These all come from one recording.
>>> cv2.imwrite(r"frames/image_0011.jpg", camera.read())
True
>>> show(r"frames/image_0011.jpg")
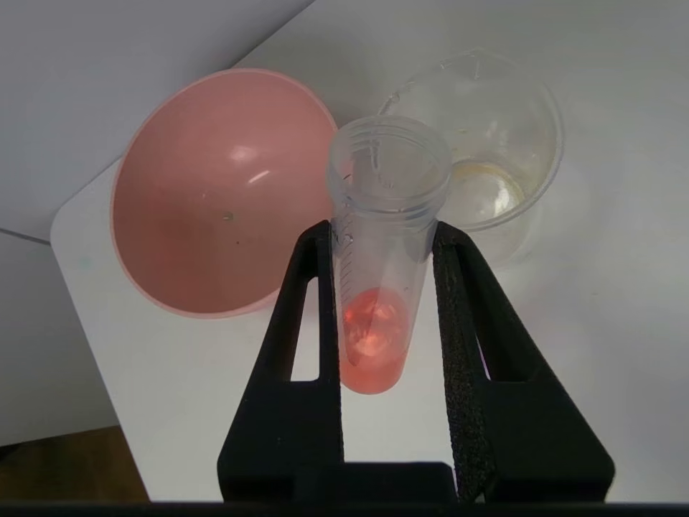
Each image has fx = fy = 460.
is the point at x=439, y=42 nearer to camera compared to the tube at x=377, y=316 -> no
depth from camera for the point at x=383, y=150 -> around 12.2 cm
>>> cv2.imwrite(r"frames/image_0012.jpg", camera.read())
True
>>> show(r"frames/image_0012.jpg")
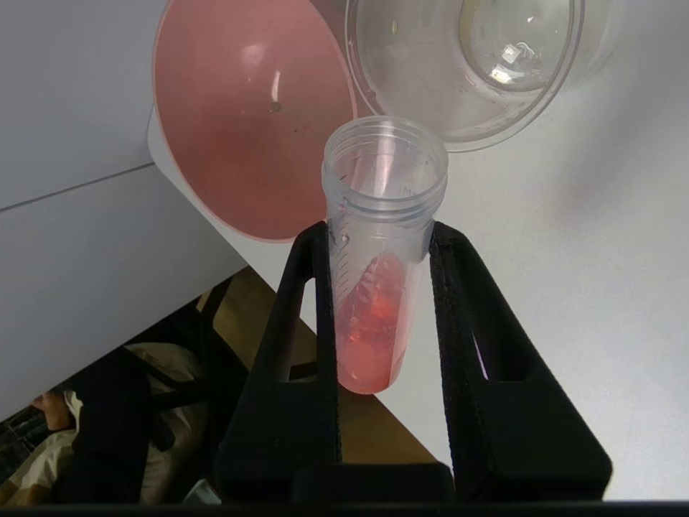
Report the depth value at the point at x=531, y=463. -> around 6.6 cm
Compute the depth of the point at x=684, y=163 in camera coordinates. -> around 22.0 cm
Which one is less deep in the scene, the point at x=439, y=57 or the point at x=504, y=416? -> the point at x=504, y=416
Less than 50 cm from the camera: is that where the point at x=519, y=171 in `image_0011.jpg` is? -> yes
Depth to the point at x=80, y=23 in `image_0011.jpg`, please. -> around 28.5 cm
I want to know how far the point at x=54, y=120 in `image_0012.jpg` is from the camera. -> around 33.7 cm
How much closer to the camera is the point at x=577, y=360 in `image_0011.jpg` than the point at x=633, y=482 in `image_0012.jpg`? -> 4.2 cm
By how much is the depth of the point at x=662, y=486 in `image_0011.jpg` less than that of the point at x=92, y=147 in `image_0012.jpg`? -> 14.8 cm
